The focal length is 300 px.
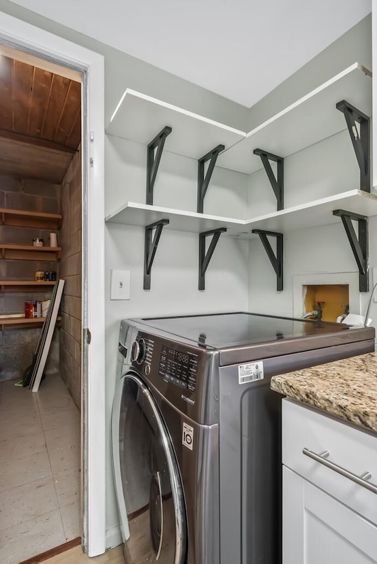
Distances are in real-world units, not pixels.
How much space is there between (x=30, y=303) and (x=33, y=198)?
1328 mm

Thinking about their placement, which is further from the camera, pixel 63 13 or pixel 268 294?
pixel 268 294

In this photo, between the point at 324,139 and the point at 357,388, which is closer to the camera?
the point at 357,388

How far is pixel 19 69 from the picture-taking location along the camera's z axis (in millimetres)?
1842

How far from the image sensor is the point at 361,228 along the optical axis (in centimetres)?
120

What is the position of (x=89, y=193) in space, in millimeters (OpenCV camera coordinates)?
(-428, -384, 1306)

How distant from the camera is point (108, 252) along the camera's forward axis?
136 centimetres

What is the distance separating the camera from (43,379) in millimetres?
3602

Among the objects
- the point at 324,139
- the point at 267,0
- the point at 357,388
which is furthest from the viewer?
the point at 324,139

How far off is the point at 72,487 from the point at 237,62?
8.04 ft

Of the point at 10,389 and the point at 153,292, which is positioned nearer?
the point at 153,292

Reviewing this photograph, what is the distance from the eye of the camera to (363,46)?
3.96ft

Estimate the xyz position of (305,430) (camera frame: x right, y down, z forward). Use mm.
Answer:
(267, 339, 685)

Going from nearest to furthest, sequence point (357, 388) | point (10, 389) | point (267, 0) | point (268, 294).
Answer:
1. point (357, 388)
2. point (267, 0)
3. point (268, 294)
4. point (10, 389)

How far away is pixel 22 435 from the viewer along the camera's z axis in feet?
7.54

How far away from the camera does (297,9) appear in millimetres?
1186

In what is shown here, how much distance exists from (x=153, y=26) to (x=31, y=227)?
314 cm

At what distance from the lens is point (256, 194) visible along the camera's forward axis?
177cm

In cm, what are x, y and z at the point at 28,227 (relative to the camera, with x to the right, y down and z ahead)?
(-201, -68, 378)

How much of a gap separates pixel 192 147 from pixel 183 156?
0.33 ft

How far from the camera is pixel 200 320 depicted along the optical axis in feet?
4.49

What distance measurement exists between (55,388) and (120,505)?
2.43m

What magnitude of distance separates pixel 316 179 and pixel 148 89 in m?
0.92
